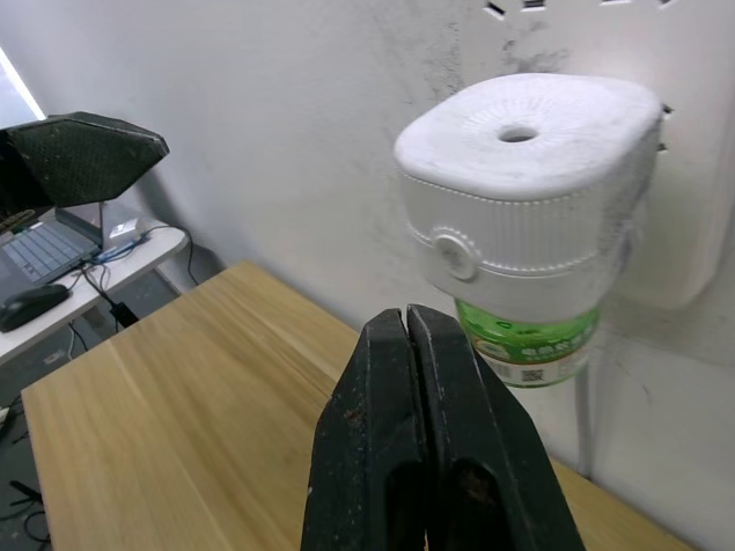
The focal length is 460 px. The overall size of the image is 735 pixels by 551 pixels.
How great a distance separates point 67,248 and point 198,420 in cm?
66.8

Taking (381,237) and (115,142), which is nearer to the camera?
(115,142)

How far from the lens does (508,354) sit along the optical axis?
0.140 m

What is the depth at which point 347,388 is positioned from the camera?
0.234ft

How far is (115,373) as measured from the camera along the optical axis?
524mm

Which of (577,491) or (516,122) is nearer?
(516,122)

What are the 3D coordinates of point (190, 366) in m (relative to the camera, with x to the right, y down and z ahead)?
(-0.196, 0.101, 0.502)

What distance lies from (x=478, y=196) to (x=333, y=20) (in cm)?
21.5

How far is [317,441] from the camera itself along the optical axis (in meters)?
0.065

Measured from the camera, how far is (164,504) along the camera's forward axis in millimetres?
372

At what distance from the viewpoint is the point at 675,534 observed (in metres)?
0.278

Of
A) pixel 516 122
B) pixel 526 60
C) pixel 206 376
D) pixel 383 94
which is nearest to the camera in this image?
pixel 516 122

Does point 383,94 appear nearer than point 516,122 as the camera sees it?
No

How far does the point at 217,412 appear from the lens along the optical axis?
438 millimetres

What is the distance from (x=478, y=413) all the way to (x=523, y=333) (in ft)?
0.238

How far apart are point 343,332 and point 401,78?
0.958ft

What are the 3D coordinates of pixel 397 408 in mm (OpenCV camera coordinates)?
(4, 19, 65)

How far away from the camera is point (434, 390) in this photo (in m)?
0.068

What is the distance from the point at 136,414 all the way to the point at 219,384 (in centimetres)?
9.0

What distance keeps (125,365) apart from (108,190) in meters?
0.454

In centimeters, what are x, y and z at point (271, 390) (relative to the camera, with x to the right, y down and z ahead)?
(-9.4, 11.3, 44.4)

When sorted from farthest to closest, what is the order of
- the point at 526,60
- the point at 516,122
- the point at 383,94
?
1. the point at 383,94
2. the point at 526,60
3. the point at 516,122

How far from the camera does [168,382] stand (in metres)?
0.490
